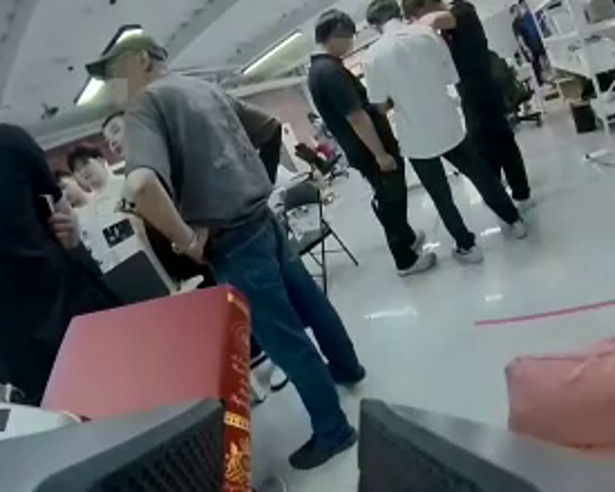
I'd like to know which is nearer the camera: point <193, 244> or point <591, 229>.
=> point <193, 244>
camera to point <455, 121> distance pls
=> around 1.71 meters
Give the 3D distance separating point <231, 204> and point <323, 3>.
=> around 4.44 meters
